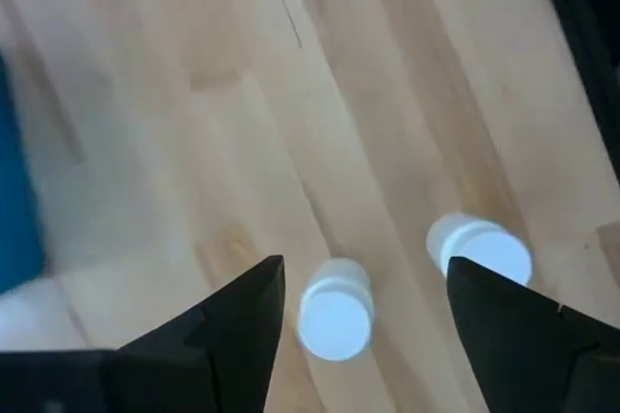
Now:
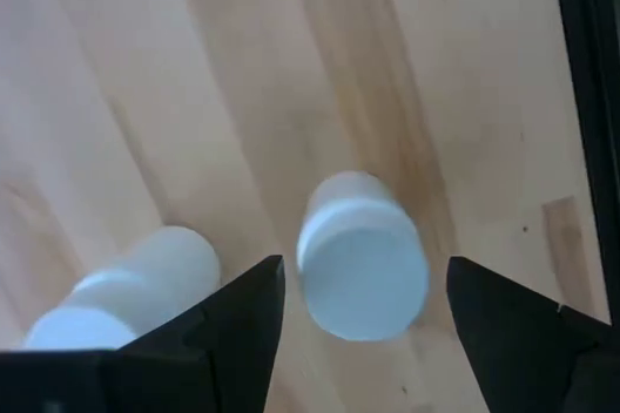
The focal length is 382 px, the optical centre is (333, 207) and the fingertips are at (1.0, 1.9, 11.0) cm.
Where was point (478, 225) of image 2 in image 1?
[551, 245]
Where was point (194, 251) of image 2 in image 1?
[351, 273]
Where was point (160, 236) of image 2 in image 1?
[329, 264]
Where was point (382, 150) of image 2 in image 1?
[478, 195]
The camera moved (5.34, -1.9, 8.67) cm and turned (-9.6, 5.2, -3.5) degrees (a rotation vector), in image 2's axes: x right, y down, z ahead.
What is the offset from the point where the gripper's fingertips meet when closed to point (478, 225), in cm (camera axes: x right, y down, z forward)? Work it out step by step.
In image 1: (551, 245)
Lens distortion: small
Without the rotation = (551, 245) rotated by (9.6, -5.2, 3.5) degrees = (506, 192)
Parallax in y = 192 − 225 = -33 px
Pixels from centre = 192 − 207 = -15 px
Depth = (focal length × move down − pixels from centre × move ahead) / parallax = (382 × (-1.9) − (-15) × 8.67) / (-33) = (-725.8 − (-130.05)) / (-33) = -595.75 / (-33) = 18.1 cm
Right of the camera = (x − centre x) × depth / focal length = (478 − 333) × 18.1 / 382 = 6.9 cm
Down from the camera = (y − centre y) × depth / focal length = (225 − 207) × 18.1 / 382 = 0.9 cm
Offset = (right, down, depth) − fingertips = (6.9, 0.9, 18.1) − (1.0, 1.9, 11.0) = (5.9, -1.0, 7.1) cm
Between the fingers? no
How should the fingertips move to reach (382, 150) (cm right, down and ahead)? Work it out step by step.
In image 1: (478, 195)
Lens distortion: small
Without the rotation = (478, 195) rotated by (9.6, -5.2, 3.5) degrees = (444, 139)
Parallax in x = 444 − 382 = 62 px
Pixels from centre = 444 − 333 = 111 px
Depth = (focal length × move right − pixels from centre × move ahead) / parallax = (382 × 5.34 − 111 × 8.67) / 62 = (2039.88 − 962.37) / 62 = 1077.51 / 62 = 17.4 cm
Right of the camera = (x − centre x) × depth / focal length = (382 − 333) × 17.4 / 382 = 2.2 cm
Down from the camera = (y − centre y) × depth / focal length = (150 − 207) × 17.4 / 382 = -2.6 cm
Offset = (right, down, depth) − fingertips = (2.2, -2.6, 17.4) − (1.0, 1.9, 11.0) = (1.2, -4.5, 6.4) cm
Between the fingers? no
